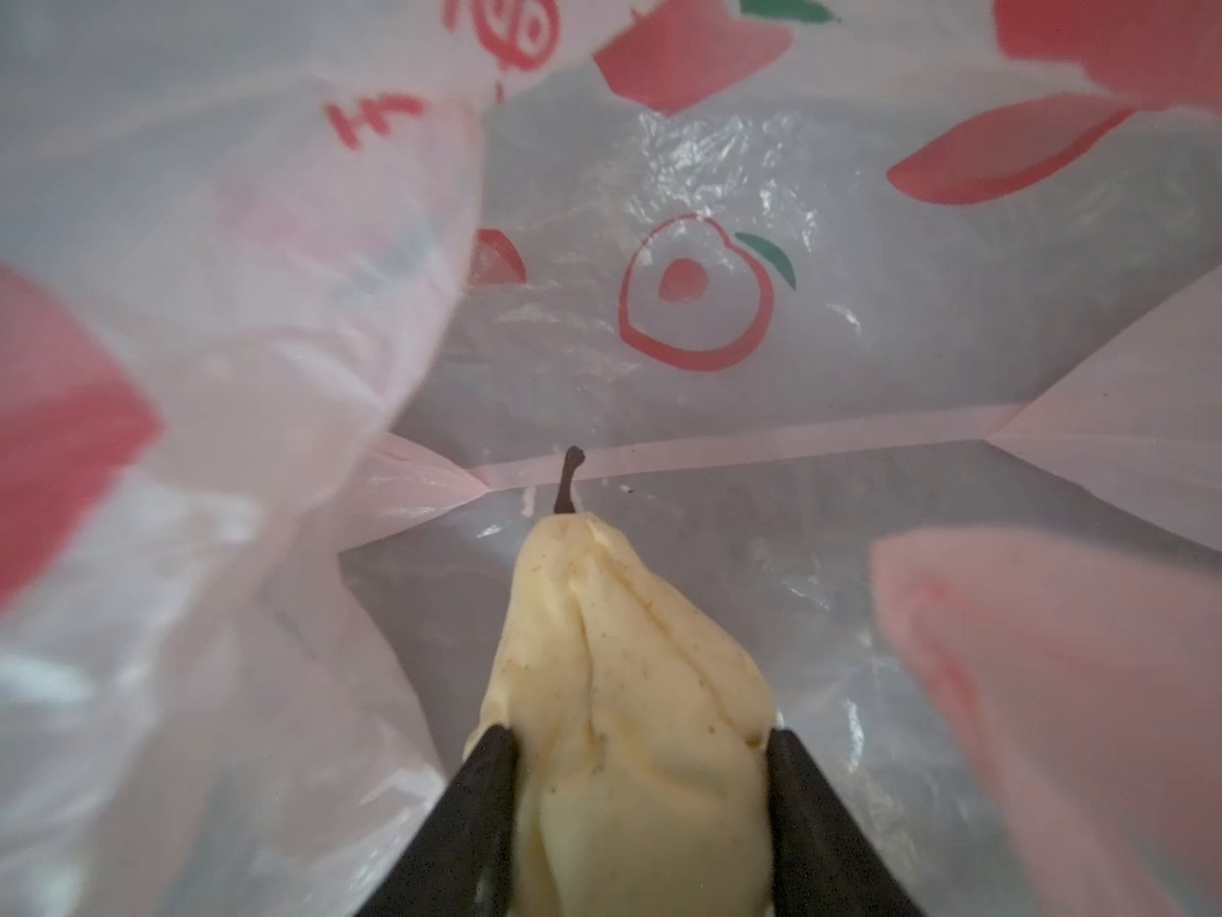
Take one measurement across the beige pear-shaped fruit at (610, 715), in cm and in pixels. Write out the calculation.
Physical size ≈ 5.1 cm
Endpoints: (480, 715), (774, 715)
Size in pixels = 774 − 480 = 294 px
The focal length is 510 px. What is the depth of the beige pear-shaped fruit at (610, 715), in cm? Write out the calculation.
Distance = focal length × physical size ÷ size in pixels = 510 × 5.1 ÷ 294 = 8.8 cm
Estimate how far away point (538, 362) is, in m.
0.175
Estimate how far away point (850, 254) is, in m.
0.167
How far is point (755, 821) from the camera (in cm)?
7.9
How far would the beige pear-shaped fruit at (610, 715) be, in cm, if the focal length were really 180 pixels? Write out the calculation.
Distance = focal length × physical size ÷ size in pixels = 180 × 5.1 ÷ 294 = 3.1 cm
